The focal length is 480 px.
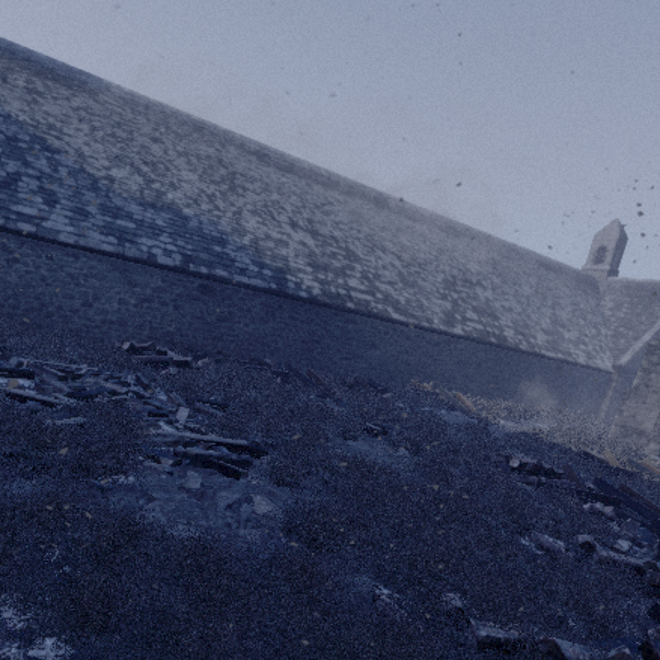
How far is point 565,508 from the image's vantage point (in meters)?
8.71

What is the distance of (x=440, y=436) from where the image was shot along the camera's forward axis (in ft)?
36.8

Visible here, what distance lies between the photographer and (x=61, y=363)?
32.2ft

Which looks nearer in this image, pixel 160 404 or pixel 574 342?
pixel 160 404

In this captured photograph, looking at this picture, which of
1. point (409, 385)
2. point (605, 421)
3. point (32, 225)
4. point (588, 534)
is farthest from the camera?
point (605, 421)

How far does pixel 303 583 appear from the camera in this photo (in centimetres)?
413

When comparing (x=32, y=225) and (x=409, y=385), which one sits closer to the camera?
(x=32, y=225)

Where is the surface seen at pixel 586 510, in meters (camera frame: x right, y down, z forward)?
(4.45, 3.19, 8.83)

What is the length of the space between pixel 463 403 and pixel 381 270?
250 inches

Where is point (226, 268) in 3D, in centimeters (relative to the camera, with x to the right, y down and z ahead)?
(-336, -192, 1528)

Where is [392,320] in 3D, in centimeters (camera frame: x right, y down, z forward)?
(228, -32, 1886)

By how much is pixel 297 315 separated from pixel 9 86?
11729 mm

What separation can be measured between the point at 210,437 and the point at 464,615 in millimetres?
4620

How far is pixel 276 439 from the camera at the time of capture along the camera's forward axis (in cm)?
818

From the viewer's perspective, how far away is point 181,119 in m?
19.6

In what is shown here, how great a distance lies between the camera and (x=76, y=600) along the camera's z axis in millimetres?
3029

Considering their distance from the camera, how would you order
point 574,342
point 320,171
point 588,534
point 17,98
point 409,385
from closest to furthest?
point 588,534 → point 17,98 → point 409,385 → point 320,171 → point 574,342

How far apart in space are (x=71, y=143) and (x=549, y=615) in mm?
16766

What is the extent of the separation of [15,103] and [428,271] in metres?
17.2

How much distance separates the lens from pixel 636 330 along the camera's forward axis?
30.1 meters

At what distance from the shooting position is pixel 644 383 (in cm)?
1953

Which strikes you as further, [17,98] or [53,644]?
[17,98]

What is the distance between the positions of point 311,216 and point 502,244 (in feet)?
49.8
